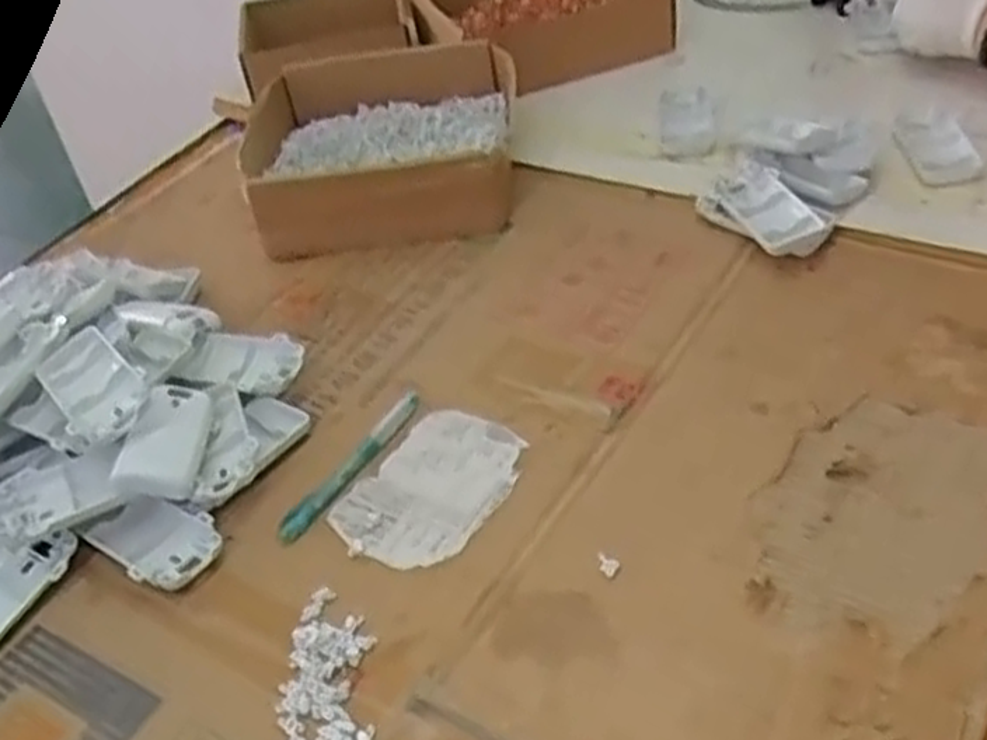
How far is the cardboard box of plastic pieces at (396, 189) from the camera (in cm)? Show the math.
Edge pixels: (238, 156), (510, 158)
True size parallel to the image plane: about 22.4 cm
Apparent size = sqrt((510 - 238)^2 + (158 - 156)^2) = 272 px
Focal length: about 1050 px
Depth = focal length * true size / apparent size = 1050 * 22.4 / 272 = 86.5 cm
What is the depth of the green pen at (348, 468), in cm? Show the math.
Edge pixels: (417, 394), (280, 539)
True size parallel to the image plane: about 12.0 cm
Apparent size = sqrt((417 - 280)^2 + (539 - 394)^2) = 199 px
Depth = focal length * true size / apparent size = 1050 * 12.0 / 199 = 63.3 cm
